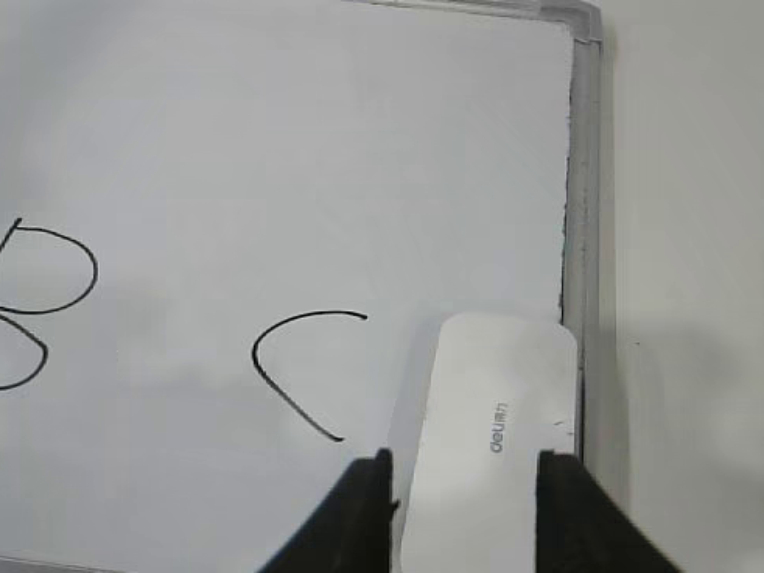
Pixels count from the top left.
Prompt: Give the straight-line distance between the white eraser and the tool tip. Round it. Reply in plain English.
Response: The white eraser sits 18 cm from the gripper's fingertips.

